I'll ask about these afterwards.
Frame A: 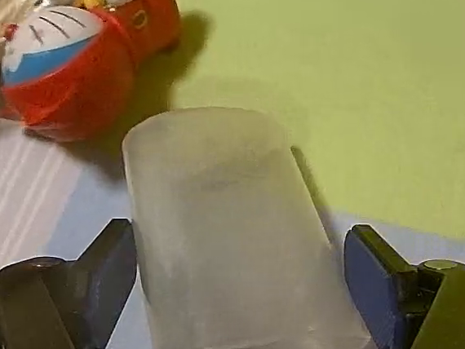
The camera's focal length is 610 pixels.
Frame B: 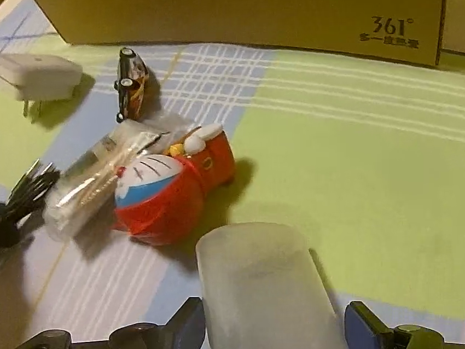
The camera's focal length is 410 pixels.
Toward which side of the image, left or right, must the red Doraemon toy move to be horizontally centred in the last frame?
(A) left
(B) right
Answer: (B) right
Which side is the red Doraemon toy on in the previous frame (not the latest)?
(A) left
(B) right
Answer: (A) left
